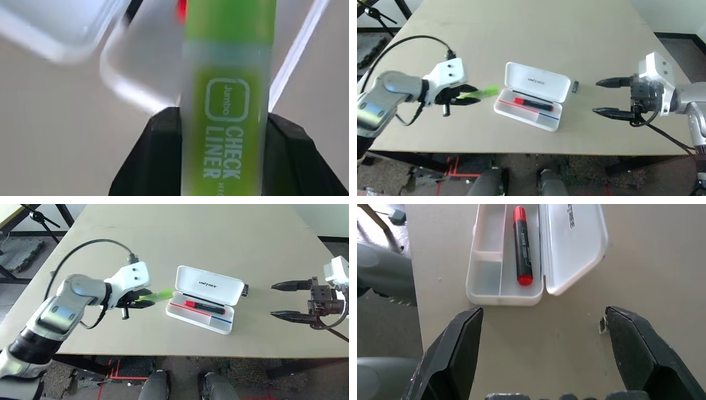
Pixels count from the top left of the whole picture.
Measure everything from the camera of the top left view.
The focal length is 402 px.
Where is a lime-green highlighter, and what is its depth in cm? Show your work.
Location: (227, 77)
Endpoints: (182, 96), (267, 101)
Apparent size = sqrt((267 - 182)**2 + (101 - 96)**2) = 85 px
Actual size ~ 2.3 cm
Distance = focal length * actual size / apparent size = 402 * 2.3 / 85 = 10.9 cm
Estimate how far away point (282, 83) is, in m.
0.184
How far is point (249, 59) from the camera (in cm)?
10.6
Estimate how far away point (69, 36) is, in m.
0.188
